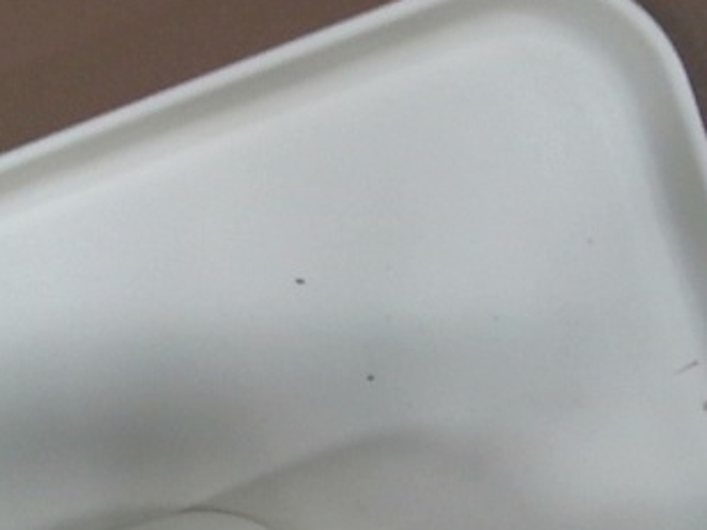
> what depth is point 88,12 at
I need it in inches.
That's 8.0 in.
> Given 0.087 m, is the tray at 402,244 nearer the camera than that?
no
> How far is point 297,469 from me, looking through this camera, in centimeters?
That's 19.1 cm.
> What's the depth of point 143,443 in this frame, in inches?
Estimated at 7.8 in.
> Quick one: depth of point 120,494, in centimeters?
Close to 19.8 cm.
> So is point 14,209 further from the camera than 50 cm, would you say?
no
